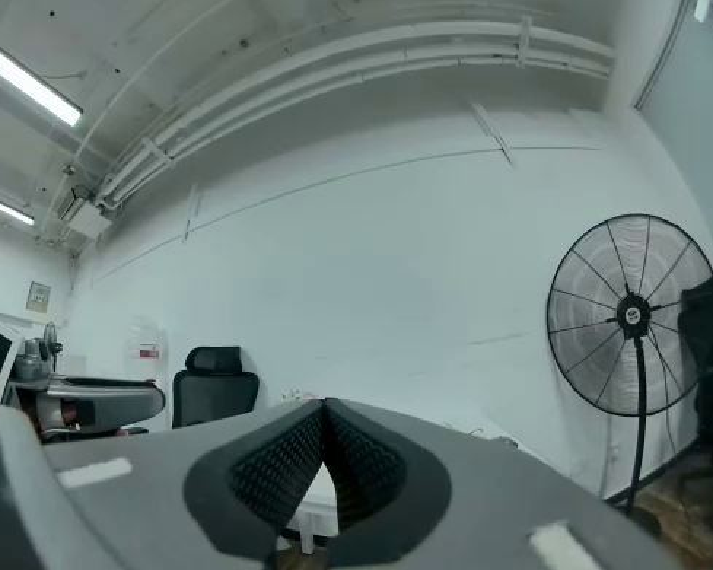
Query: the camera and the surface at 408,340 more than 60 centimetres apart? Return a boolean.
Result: true
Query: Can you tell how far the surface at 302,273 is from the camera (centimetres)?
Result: 119.7
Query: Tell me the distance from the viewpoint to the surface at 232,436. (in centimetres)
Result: 6.1
